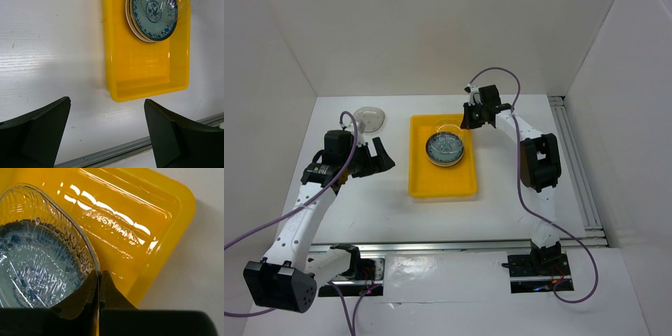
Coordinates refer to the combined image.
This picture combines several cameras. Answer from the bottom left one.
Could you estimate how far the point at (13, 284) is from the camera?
roughly 22cm
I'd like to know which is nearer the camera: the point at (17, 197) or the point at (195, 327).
the point at (195, 327)
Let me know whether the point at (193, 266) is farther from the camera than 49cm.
no
